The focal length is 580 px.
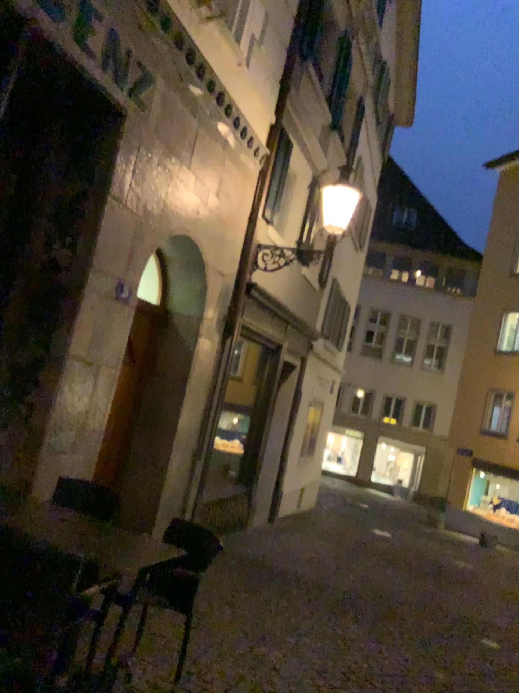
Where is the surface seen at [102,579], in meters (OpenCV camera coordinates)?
(-0.76, 1.18, 2.83)

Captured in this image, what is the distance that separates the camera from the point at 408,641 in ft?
14.7

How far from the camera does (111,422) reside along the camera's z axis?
485cm

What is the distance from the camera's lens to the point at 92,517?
12.1ft

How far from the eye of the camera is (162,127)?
15.8ft

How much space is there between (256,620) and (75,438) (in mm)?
1987

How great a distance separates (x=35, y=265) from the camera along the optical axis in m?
4.28

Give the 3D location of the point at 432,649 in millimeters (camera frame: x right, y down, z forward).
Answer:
(1320, 2355, 4387)

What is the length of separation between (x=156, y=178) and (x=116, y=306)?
3.79 ft

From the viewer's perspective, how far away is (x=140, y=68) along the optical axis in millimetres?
4422

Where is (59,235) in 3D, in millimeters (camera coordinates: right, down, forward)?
(-1476, -766, 4285)

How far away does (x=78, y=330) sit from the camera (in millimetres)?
4242

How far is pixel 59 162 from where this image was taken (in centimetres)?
439

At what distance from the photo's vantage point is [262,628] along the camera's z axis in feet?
14.1
